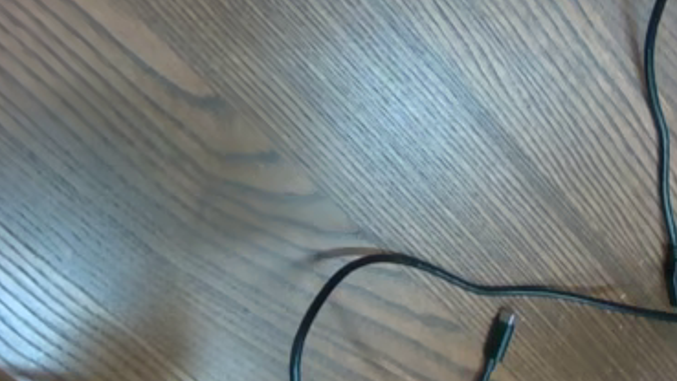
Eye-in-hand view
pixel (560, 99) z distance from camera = 12.4 inches.
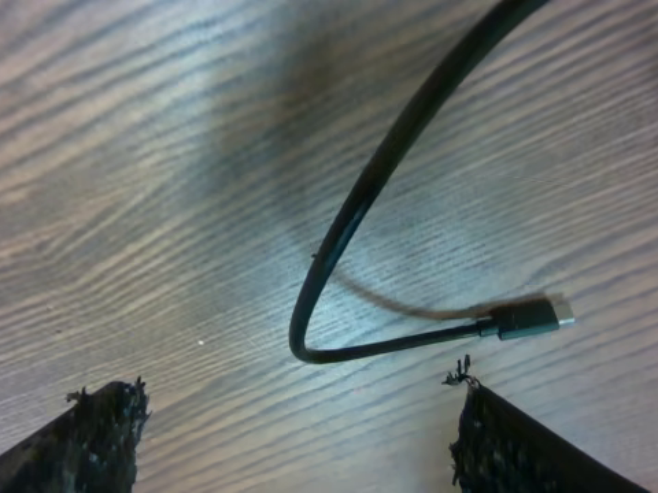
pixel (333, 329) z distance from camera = 7.3 inches.
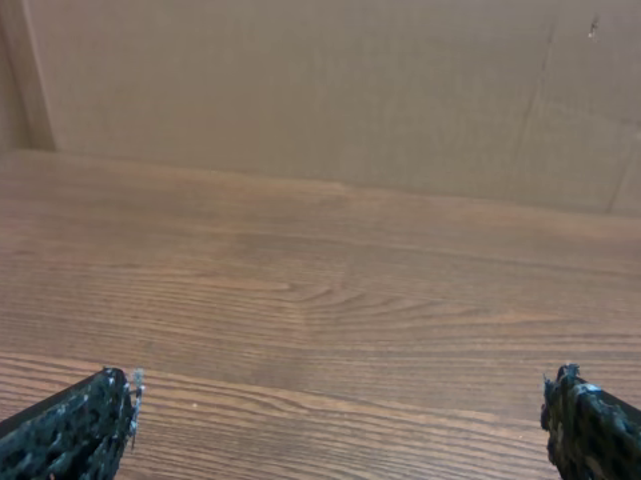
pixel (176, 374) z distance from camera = 12.3 inches.
